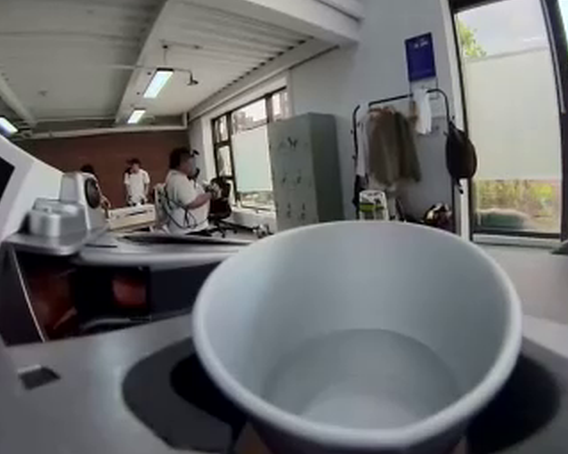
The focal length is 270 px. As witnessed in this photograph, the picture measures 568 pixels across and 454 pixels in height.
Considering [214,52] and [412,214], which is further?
[214,52]

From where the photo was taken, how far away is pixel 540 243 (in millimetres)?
1726

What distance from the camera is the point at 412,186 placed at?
93.98 inches

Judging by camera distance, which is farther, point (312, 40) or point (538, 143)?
point (312, 40)

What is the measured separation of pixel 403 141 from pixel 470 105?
78.7cm

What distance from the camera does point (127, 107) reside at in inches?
191.33

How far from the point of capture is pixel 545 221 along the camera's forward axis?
66.04 inches

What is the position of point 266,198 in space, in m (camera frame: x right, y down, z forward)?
(-0.352, -0.544, 5.262)

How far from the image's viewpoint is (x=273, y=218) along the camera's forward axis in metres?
4.572

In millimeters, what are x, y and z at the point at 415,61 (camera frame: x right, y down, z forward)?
(1187, -1557, 1990)

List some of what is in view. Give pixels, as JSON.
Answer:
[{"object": "white paper cup", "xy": [358, 330]}]

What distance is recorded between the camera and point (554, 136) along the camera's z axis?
1.401m

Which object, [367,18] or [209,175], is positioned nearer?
[367,18]

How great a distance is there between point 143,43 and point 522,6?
396.3 cm

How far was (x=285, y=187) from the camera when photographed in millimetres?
3481

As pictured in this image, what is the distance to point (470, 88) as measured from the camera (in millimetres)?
1877

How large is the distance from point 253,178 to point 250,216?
33.21 inches

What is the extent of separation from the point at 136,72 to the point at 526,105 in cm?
478.6
